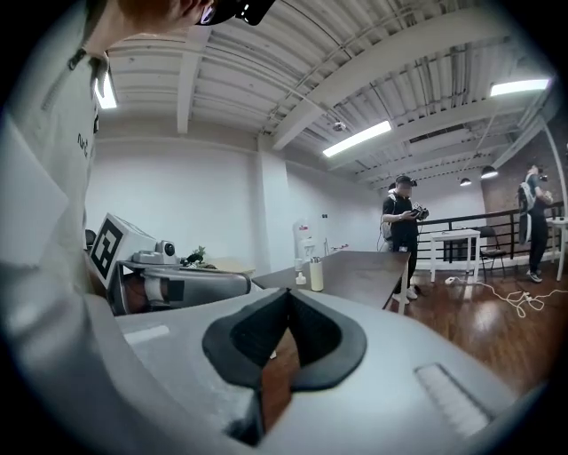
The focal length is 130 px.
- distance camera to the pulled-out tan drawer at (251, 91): not visible
